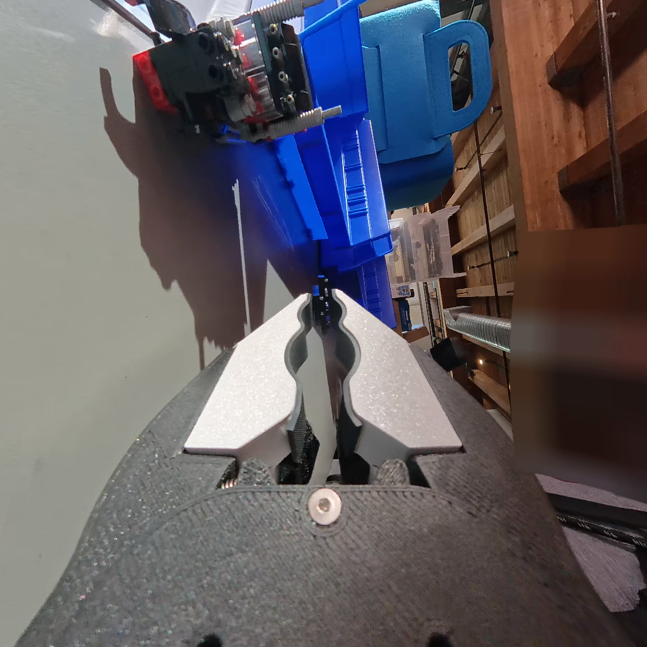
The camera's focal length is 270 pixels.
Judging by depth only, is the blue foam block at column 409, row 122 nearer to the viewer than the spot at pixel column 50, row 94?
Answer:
no
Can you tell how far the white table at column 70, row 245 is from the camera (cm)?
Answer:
7.0 cm
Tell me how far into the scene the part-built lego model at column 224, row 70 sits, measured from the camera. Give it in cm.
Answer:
10.0 cm
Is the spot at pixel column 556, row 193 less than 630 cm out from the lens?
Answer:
yes
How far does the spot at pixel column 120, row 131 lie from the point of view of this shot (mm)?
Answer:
89 mm
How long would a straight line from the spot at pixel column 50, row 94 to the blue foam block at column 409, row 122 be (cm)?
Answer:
61.3 cm
